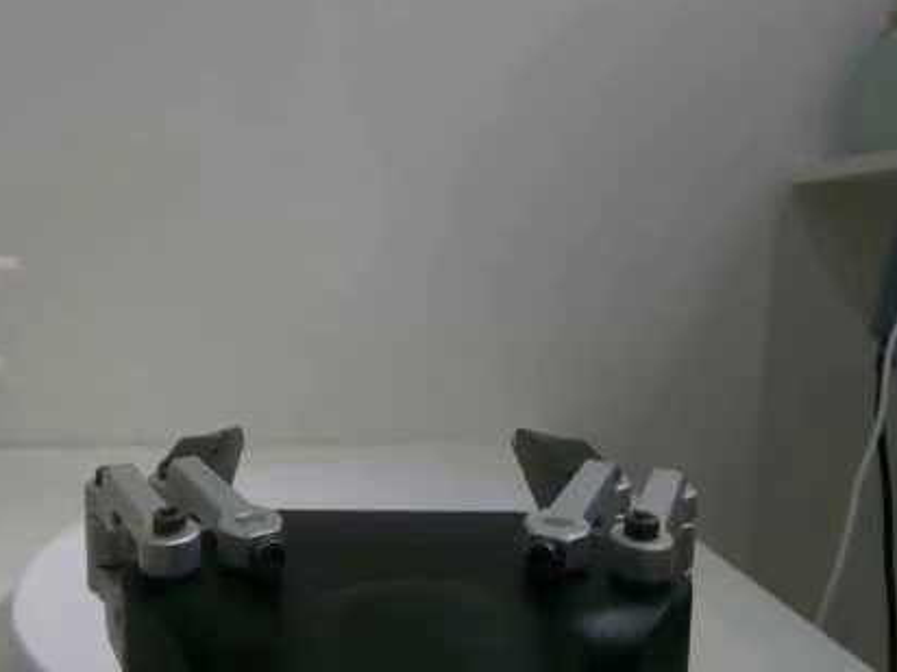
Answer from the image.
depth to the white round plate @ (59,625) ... 0.342 meters
